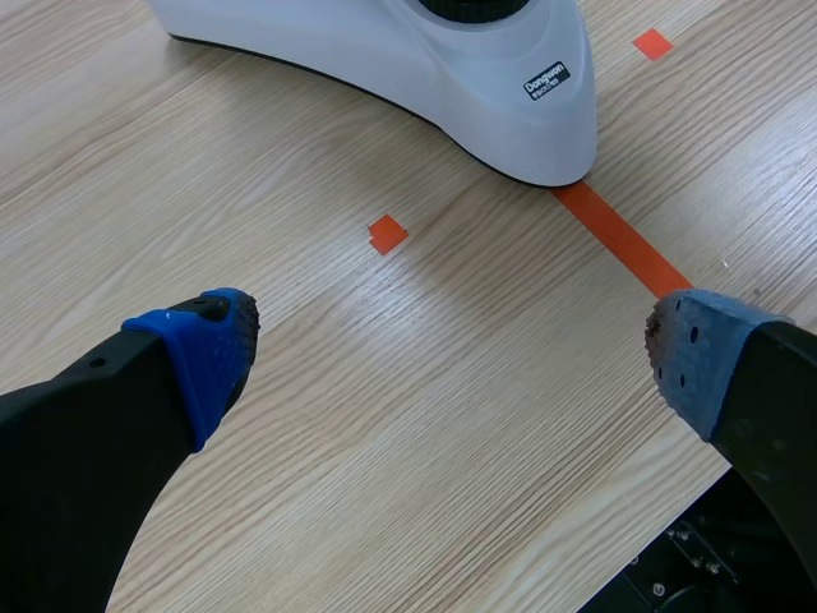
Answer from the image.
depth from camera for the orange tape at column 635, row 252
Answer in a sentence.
Along the camera's viewing axis, the orange tape at column 635, row 252 is 27.9 cm out.
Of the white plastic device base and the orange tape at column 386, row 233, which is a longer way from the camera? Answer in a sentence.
Of the white plastic device base and the orange tape at column 386, row 233, the camera is farther from the orange tape.
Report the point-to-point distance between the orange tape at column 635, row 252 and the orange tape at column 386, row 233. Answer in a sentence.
The distance separating the orange tape at column 635, row 252 and the orange tape at column 386, row 233 is roughly 14.0 cm.
